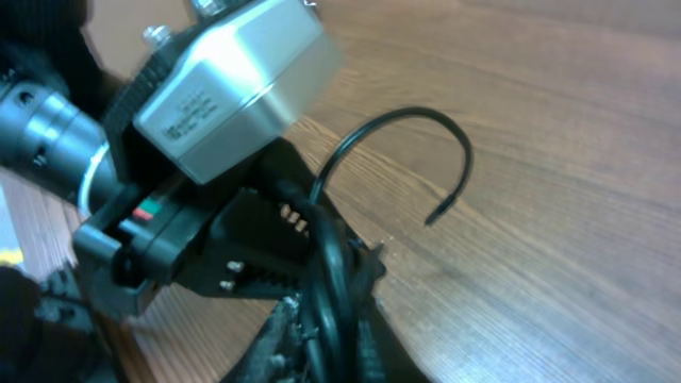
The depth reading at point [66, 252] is 48.0 cm.
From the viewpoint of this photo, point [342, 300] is 8.7 cm away.
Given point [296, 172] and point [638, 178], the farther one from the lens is point [638, 178].
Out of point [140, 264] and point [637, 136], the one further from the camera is point [637, 136].
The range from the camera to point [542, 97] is 43.9 cm.
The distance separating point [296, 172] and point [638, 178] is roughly 37.7 cm.
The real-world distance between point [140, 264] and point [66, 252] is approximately 49.6 cm.
